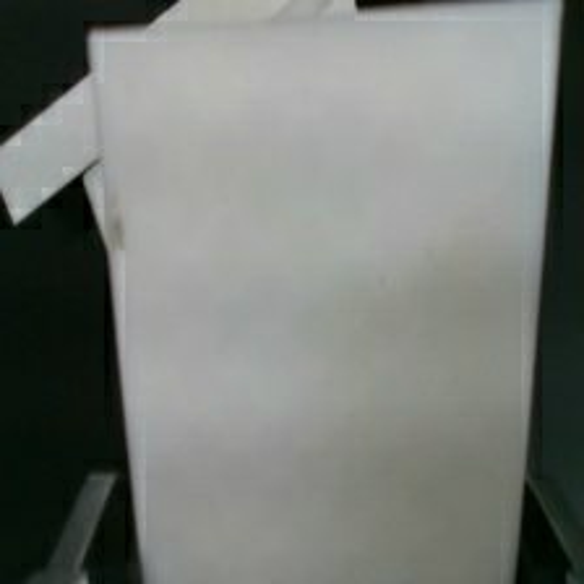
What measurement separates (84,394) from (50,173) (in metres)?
0.088

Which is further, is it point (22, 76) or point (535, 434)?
point (535, 434)

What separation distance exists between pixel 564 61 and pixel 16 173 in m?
0.276

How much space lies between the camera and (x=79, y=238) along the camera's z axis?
9.04 inches

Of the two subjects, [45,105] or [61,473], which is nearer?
[45,105]

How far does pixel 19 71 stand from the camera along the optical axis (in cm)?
21.0

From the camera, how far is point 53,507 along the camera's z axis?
0.260 metres

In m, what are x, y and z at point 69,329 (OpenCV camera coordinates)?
(-0.131, 0.014, 0.239)

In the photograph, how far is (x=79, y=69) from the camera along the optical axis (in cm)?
21.1

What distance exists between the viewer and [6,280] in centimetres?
23.2

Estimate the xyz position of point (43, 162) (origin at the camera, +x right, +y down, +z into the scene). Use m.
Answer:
(-0.116, -0.032, 0.190)

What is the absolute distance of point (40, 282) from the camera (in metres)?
0.233

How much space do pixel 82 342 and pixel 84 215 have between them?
0.044m

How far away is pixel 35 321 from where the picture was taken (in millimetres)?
237

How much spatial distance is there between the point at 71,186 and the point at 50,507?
11.9 centimetres

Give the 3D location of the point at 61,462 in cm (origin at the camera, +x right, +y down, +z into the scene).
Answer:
(-14.5, 6.1, 25.5)

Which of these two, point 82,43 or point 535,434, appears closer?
point 82,43

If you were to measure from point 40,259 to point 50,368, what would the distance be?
0.125 ft

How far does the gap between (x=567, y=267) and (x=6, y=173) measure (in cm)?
29.9

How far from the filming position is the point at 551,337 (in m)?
0.251

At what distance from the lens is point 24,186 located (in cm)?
19.2
